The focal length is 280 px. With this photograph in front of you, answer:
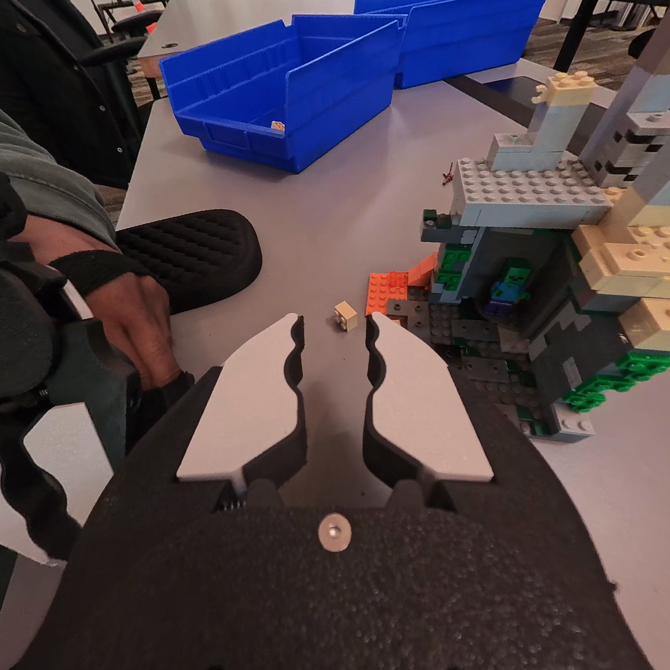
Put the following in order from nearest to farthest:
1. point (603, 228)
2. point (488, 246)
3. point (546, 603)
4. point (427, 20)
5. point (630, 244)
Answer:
point (546, 603) → point (630, 244) → point (603, 228) → point (488, 246) → point (427, 20)

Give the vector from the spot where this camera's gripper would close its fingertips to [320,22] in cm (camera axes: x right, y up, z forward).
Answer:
(-2.3, 50.4, 31.7)

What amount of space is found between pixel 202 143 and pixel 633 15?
18.309ft

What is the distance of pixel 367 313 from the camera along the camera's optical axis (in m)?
0.225

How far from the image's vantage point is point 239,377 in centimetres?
8.9

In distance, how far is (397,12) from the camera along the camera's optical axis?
0.584 metres

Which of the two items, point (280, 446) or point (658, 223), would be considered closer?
point (280, 446)

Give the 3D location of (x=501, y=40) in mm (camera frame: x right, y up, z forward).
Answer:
(307, 544, 519)

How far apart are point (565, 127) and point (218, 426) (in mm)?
198

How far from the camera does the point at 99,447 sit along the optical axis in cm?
11.7

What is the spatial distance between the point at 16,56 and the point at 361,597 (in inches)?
56.51

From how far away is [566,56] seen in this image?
1.735 meters

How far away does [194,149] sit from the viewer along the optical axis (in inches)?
17.29

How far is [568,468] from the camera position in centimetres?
15.5

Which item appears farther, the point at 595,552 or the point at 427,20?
the point at 427,20

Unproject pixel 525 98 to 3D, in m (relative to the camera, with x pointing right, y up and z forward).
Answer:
(0.311, 0.386, 0.459)

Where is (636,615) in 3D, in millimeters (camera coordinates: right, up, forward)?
(131, -121, 122)

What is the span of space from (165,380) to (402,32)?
604mm

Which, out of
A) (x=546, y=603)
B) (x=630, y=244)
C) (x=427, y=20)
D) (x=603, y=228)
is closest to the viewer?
(x=546, y=603)

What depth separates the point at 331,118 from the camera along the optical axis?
0.370m

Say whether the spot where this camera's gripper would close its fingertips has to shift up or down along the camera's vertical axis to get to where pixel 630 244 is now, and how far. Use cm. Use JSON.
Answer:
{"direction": "up", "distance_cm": 2.7}

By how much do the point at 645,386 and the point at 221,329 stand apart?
297 millimetres

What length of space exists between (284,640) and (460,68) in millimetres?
778

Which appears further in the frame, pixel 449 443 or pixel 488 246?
pixel 488 246

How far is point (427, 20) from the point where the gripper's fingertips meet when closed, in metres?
0.604

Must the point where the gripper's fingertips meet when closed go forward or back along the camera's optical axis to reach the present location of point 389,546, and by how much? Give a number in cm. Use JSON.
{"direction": "back", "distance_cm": 9.6}

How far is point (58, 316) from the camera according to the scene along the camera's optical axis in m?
0.112
